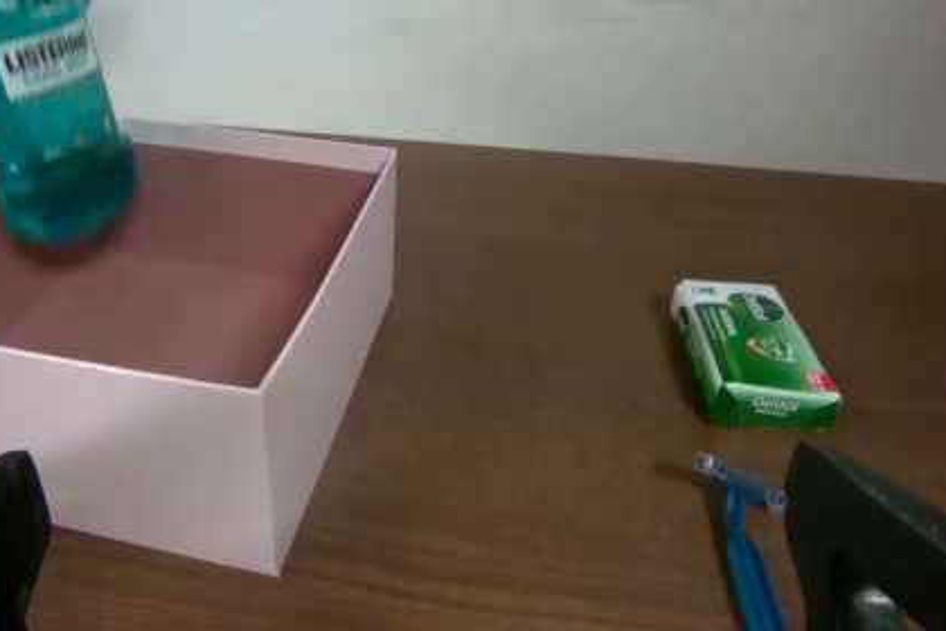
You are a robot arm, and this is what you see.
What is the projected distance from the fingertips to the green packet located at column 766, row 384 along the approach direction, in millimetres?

~202 mm.

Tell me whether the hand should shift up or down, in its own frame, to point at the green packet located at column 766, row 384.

Down.

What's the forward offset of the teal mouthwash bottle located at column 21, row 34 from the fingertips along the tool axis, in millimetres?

~250 mm.

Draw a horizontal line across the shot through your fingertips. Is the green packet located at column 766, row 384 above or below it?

Above.

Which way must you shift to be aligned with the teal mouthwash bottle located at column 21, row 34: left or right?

Left.

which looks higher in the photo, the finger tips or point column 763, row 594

The finger tips.

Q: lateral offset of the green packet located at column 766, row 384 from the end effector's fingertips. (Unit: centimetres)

16.8 cm right.

